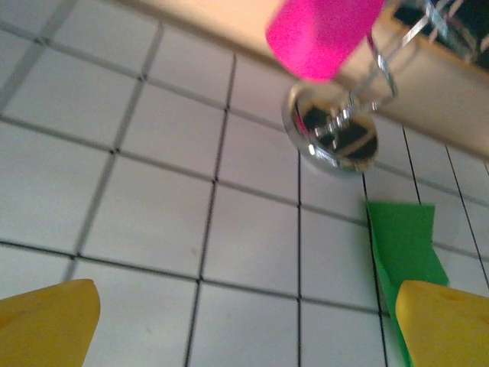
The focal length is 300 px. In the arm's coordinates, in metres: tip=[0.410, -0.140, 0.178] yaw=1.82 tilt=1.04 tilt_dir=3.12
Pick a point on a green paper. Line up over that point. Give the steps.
Green paper: at (401, 227)
Where the gripper would land: (152, 330)
Offset right in the picture: about 0.260 m
Offset up in the picture: about 0.114 m
Picture right, in the arm's axes = (cos(yaw), sin(yaw)) = (cos(1.82), sin(1.82)) = (-0.247, 0.969)
Picture up, in the arm's axes = (-sin(yaw), cos(yaw)) = (-0.969, -0.247)
Move = offset right * picture right + offset up * picture up = 0.260 * (-0.247, 0.969) + 0.114 * (-0.969, -0.247) = (-0.175, 0.224) m
New position = tip + move = (0.410, -0.140) + (-0.175, 0.224) = (0.235, 0.084) m
Distance to move = sqrt((-0.175)^2 + 0.224^2) = 0.284 m
Already lined up (within 0.02 m)? 0.284 >= 0.02, so no
